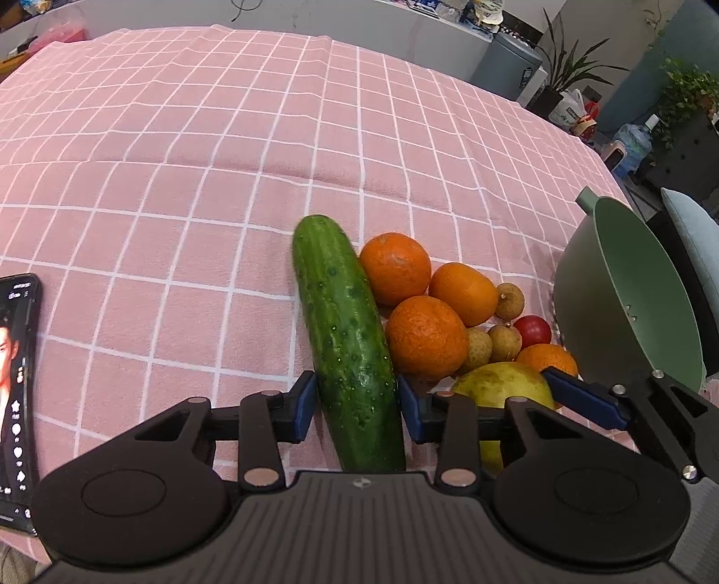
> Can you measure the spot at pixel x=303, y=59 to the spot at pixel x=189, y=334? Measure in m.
0.371 m
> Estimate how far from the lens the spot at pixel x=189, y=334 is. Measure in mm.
166 mm
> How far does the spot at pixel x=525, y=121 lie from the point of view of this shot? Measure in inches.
17.8 in
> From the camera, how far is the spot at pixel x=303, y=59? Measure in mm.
341 mm
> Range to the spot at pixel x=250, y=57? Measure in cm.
31.6 cm
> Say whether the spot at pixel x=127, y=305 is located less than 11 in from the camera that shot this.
Yes
